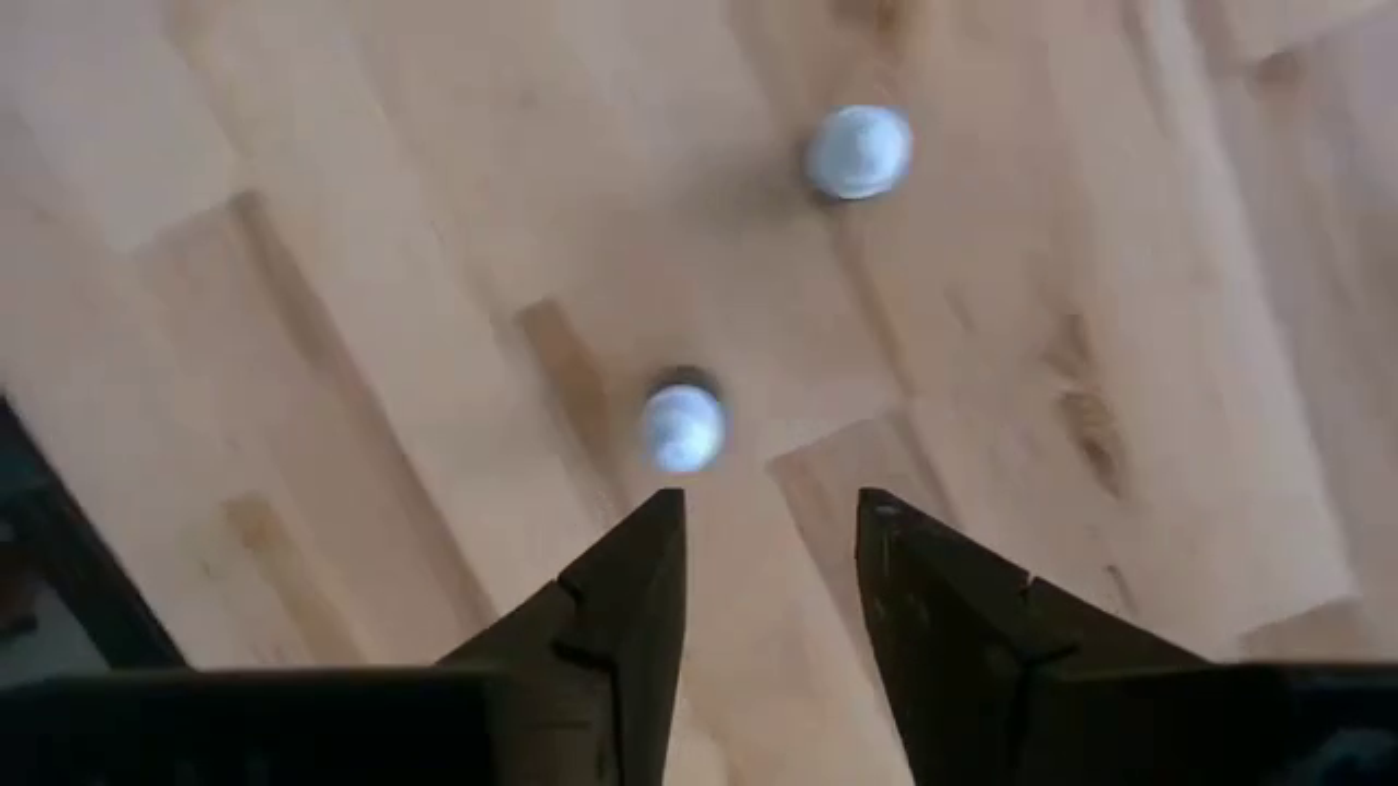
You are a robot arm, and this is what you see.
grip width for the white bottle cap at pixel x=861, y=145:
2 centimeters
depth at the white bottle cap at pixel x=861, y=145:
14 centimeters
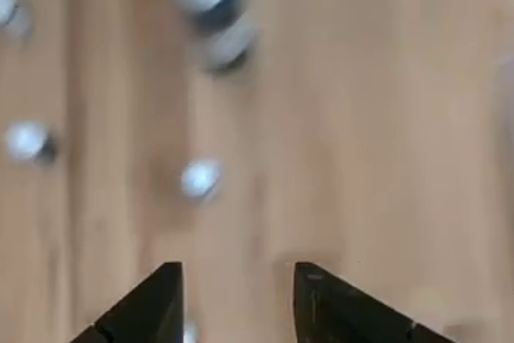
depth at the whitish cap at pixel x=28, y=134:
30 centimeters
